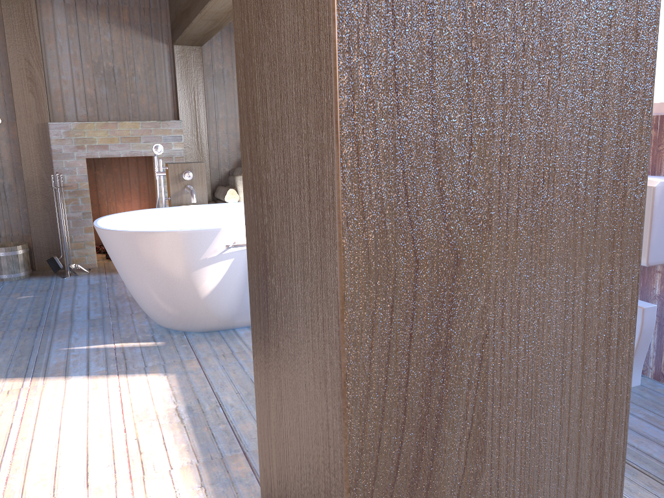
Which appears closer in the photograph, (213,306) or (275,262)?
(275,262)

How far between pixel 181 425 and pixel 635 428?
5.76ft

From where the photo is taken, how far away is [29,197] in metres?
5.06

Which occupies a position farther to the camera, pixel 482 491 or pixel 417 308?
pixel 482 491

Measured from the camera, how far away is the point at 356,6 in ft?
1.08

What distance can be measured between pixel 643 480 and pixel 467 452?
1.80 metres

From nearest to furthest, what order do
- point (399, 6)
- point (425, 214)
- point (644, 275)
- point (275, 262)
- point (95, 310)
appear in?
1. point (399, 6)
2. point (425, 214)
3. point (275, 262)
4. point (644, 275)
5. point (95, 310)

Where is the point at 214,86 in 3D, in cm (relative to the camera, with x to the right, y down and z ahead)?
(-114, -158, 559)

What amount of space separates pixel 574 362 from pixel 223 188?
5.25m

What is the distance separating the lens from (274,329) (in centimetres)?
52

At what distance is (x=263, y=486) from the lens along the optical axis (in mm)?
626

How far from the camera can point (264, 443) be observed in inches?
23.7

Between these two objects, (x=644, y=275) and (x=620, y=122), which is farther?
(x=644, y=275)

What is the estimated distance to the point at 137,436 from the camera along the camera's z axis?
87.5 inches

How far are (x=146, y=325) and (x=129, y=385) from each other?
2.99 ft

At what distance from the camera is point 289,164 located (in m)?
0.43

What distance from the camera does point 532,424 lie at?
1.43 feet

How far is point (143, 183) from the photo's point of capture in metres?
6.60

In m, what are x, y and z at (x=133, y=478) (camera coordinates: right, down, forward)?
(-0.67, 0.78, 1.94)

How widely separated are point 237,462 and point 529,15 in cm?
194

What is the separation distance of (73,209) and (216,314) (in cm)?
254

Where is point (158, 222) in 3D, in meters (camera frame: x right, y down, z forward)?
(-1.21, -0.19, 4.02)

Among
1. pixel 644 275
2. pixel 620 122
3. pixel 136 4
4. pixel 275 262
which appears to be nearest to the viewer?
pixel 620 122
